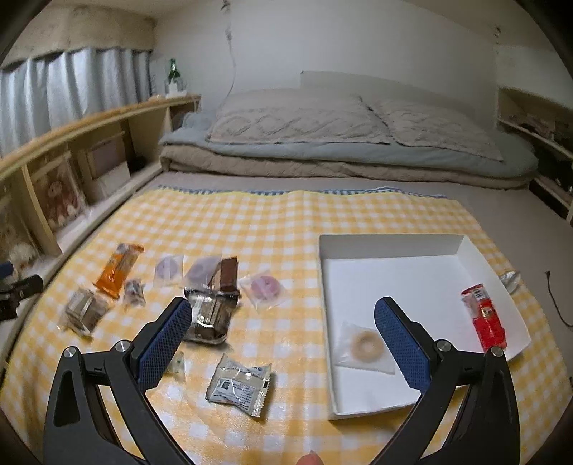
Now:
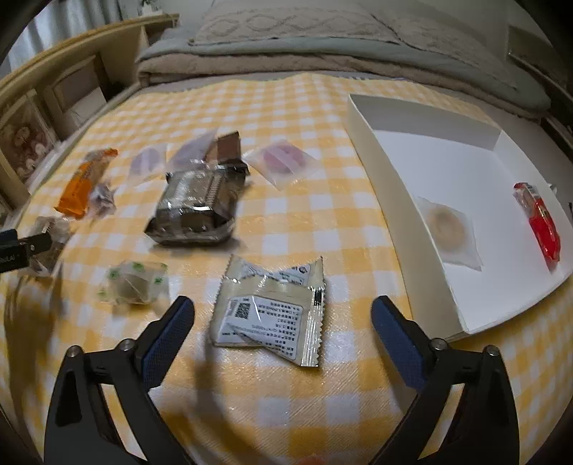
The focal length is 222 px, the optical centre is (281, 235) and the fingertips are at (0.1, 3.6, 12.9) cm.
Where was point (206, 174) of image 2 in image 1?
[211, 299]
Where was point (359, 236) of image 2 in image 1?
[302, 350]
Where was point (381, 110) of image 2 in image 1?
[345, 245]
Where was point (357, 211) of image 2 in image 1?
[305, 333]
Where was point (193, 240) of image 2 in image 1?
[200, 341]
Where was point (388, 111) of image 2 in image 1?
[351, 245]
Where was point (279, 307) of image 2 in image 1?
[244, 386]
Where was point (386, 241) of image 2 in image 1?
[320, 354]
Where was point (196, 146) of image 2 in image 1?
[205, 267]
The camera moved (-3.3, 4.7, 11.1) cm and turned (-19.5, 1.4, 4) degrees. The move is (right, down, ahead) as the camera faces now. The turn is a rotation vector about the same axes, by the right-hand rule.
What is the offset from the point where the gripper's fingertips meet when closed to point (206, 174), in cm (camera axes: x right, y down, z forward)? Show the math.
In image 1: (211, 299)
Lens distortion: too large to triangulate
Depth ≈ 17.2 cm
Right of the camera ≈ -6.3 cm
Down from the camera ≈ -5.1 cm
Offset = (right, down, depth) - fingertips = (-6.3, -5.1, 17.2) - (0.1, 3.6, 12.9) = (-6.4, -8.7, 4.3) cm
Between the fingers? no
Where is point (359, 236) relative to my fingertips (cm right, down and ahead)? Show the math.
In image 1: (302, 350)
Lens distortion: noticeable, but triangulation still works here
With the camera's turn undone = (302, 350) rotated by (19.5, -1.4, -4) degrees = (299, 264)
Disparity in x = 299 - 359 = -60 px
Pixels from centre = 299 - 281 = 18 px
Depth = (focal length * move right - pixels from centre * move ahead) / disparity = (222 * (-3.3) - 18 * 11.1) / (-60) = (-732.6 - 199.8) / (-60) = -932.4 / (-60) = 15.5 cm
Right of the camera ≈ 5.7 cm
Down from the camera ≈ 0.1 cm
Offset = (right, down, depth) - fingertips = (5.7, 0.1, 15.5) - (0.1, 3.6, 12.9) = (5.6, -3.5, 2.6) cm
Between the fingers? no
